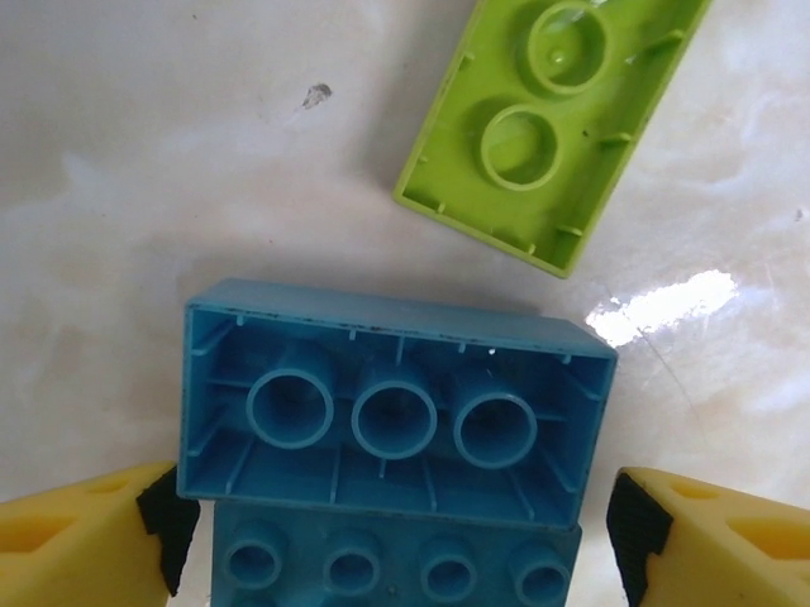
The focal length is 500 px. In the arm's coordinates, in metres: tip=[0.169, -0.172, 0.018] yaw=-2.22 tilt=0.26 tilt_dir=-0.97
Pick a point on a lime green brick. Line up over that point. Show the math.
Lime green brick: at (551, 127)
Spot straight below the gripper: (400, 489)
Gap right in the image ≈ 0.024 m
Gap up in the image ≈ 0.065 m
Image right, in the arm's axes = (cos(yaw), sin(yaw)) = (cos(-2.22), sin(-2.22)) = (-0.605, -0.797)
Image up, in the arm's axes = (-sin(yaw), cos(yaw)) = (0.797, -0.605)
Move = gap right × image right + gap up × image up = 0.024 × (-0.605, -0.797) + 0.065 × (0.797, -0.605) = (0.037, -0.058) m
New position = tip + move = (0.169, -0.172) + (0.037, -0.058) = (0.206, -0.230) m
Length of the move = √(0.037² + (-0.058)²) = 0.069 m
Already lined up (within 0.02 m)? 0.069 ≥ 0.02, so no
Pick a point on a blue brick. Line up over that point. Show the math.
Blue brick: at (392, 405)
Spot straight below the gripper: (400, 489)
Gap right in the image ≈ -0.002 m
Gap up in the image ≈ 0.019 m
Image right, in the arm's axes = (cos(yaw), sin(yaw)) = (cos(-2.22), sin(-2.22)) = (-0.605, -0.797)
Image up, in the arm's axes = (-sin(yaw), cos(yaw)) = (0.797, -0.605)
Move = gap right × image right + gap up × image up = -0.002 × (-0.605, -0.797) + 0.019 × (0.797, -0.605) = (0.016, -0.010) m
New position = tip + move = (0.169, -0.172) + (0.016, -0.010) = (0.185, -0.182) m
Length of the move = √(0.016² + (-0.010)²) = 0.019 m
Already lined up (within 0.02 m)? 0.019 < 0.02, so yes
